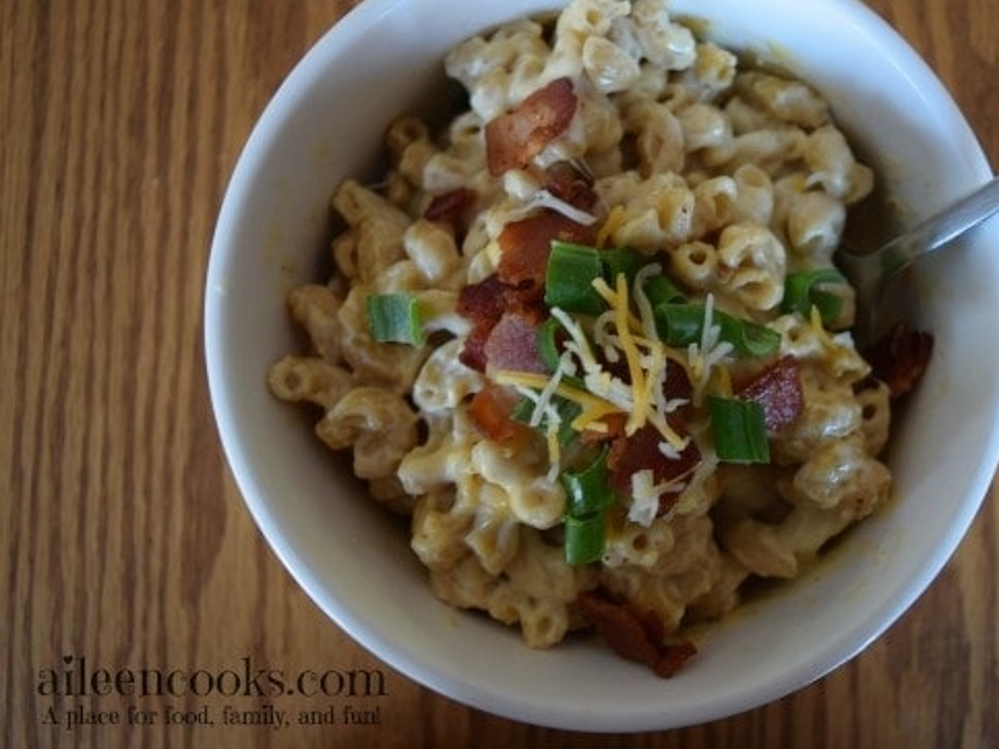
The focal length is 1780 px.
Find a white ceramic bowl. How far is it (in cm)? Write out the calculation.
Pixel: (348, 143)
Endpoints: (249, 150), (981, 497)
Apparent span = √((981 − 249)² + (497 − 150)²) = 810 px
Real span ≈ 15.6 cm
Depth = focal length × real span ÷ apparent span = 1780 × 15.6 ÷ 810 = 34.3 cm
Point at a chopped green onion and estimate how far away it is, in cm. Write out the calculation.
Pixel: (731, 330)
Endpoints: (656, 317), (778, 344)
Apparent span = √((778 − 656)² + (344 − 317)²) = 125 px
Real span ≈ 2.3 cm
Depth = focal length × real span ÷ apparent span = 1780 × 2.3 ÷ 125 = 32.8 cm
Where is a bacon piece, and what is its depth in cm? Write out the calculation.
Pixel: (633, 632)
Endpoints: (578, 594), (683, 665)
Apparent span = √((683 − 578)² + (665 − 594)²) = 127 px
Real span ≈ 2.4 cm
Depth = focal length × real span ÷ apparent span = 1780 × 2.4 ÷ 127 = 33.6 cm
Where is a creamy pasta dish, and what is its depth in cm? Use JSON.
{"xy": [602, 332], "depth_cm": 32.4}
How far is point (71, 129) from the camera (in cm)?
38.8
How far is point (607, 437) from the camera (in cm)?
32.5
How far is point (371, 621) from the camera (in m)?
0.326
